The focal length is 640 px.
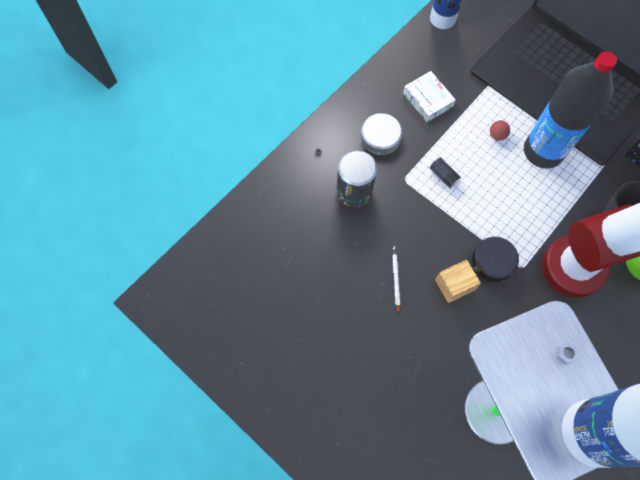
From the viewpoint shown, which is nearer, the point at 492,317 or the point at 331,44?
the point at 492,317

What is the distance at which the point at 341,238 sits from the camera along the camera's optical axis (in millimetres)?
1269

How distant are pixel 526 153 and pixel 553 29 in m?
0.329

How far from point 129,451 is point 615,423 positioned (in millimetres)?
1549

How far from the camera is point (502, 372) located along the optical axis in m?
0.883

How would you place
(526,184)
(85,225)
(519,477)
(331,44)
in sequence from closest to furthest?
1. (519,477)
2. (526,184)
3. (85,225)
4. (331,44)

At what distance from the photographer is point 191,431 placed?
1915mm

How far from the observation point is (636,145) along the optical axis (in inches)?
50.86

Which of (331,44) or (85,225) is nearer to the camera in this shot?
(85,225)

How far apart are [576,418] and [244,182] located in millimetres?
776

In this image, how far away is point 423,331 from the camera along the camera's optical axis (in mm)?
1204

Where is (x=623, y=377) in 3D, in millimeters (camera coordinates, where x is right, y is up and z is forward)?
(562, -255, 1176)

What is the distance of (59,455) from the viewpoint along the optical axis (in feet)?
6.195

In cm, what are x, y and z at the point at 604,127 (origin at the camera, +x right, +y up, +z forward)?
(60.4, 23.9, 134.8)

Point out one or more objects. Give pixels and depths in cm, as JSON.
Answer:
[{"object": "ball", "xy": [499, 130], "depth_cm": 131.3}, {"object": "block", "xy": [457, 281], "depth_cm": 118.8}]

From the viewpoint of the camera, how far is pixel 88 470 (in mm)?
1874

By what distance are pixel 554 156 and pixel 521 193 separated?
9.7cm

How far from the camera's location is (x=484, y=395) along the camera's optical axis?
3.789 feet
